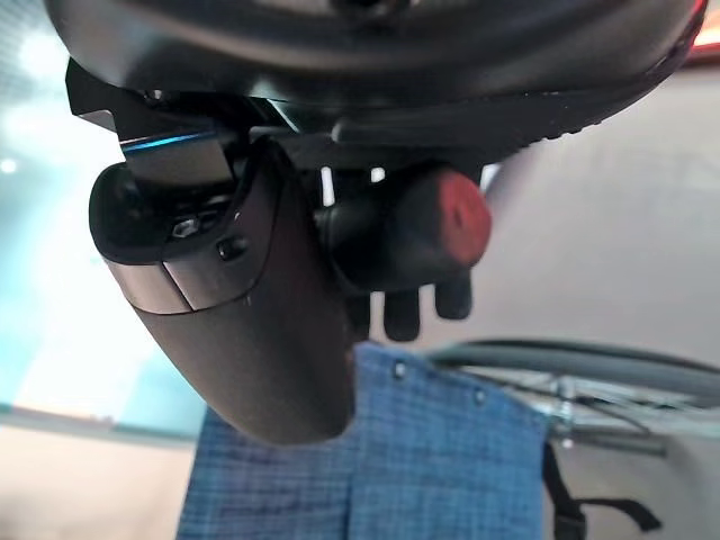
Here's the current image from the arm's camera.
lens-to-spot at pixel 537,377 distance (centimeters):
37.2
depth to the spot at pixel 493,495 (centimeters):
29.9
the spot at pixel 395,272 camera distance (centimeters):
8.0
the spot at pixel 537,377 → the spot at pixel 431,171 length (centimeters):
37.1
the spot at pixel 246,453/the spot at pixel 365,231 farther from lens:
spot at pixel 246,453
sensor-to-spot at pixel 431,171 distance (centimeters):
7.4
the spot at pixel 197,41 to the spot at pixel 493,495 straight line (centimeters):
36.5
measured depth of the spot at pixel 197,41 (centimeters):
4.1
